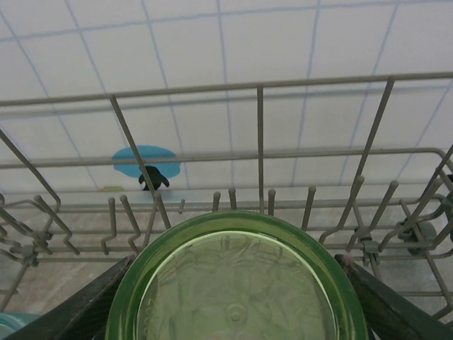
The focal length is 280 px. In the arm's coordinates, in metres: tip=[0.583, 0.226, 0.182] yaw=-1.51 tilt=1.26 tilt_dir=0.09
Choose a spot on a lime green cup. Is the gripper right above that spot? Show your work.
Lime green cup: pixel (237, 284)
Spot straight below the gripper: (235, 271)
Error right in the picture ≈ 0.002 m
Error up in the picture ≈ -0.008 m
Picture right, in the arm's axes = (cos(yaw), sin(yaw)) = (cos(-1.51), sin(-1.51)) = (0.061, -0.998)
Picture up, in the arm's axes = (-sin(yaw), cos(yaw)) = (0.998, 0.061)
Move = error right × picture right + error up × picture up = 0.002 × (0.061, -0.998) + (-0.008) × (0.998, 0.061) = (-0.008, -0.002) m
New position = tip + move = (0.583, 0.226) + (-0.008, -0.002) = (0.575, 0.224) m
Length of the move = √((-0.008)² + (-0.002)²) = 0.008 m
Lined up (within 0.02 m)? 0.008 < 0.02, so yes
